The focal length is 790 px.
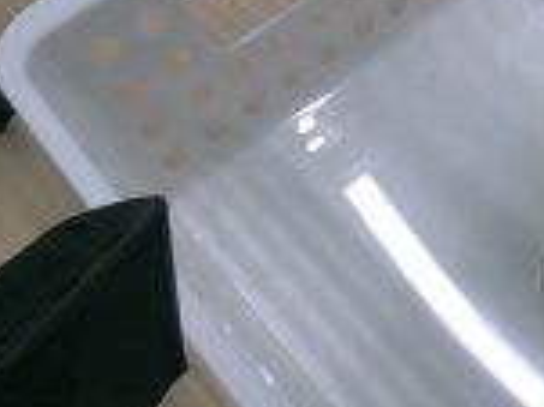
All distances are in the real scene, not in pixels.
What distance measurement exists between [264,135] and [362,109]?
0.103 feet

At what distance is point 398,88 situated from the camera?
250 mm

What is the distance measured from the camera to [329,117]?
250 mm

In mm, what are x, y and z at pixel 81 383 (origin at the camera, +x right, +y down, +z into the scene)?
(-17, 17, 79)

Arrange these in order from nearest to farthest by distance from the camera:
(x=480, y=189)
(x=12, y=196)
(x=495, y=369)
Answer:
(x=495, y=369) < (x=480, y=189) < (x=12, y=196)

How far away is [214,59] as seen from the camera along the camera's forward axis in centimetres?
22.3

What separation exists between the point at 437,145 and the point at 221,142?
2.57 inches

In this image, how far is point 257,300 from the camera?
228 millimetres

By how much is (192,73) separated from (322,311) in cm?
7.4

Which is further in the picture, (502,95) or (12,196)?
(12,196)

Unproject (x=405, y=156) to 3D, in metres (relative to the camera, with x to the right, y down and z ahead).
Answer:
(0.041, -0.014, 0.237)

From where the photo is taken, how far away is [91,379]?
0.265ft

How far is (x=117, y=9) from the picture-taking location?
198 mm

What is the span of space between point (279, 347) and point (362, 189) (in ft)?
0.172

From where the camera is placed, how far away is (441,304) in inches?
8.39

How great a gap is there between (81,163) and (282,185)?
84 millimetres

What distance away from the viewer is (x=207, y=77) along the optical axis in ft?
0.742

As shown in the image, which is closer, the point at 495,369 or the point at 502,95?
the point at 495,369

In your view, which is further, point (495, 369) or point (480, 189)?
point (480, 189)

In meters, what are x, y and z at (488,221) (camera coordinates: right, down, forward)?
(0.062, 0.005, 0.221)

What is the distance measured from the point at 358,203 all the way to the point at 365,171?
11mm

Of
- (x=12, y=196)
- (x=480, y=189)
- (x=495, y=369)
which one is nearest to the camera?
(x=495, y=369)

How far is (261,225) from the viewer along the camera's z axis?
239mm
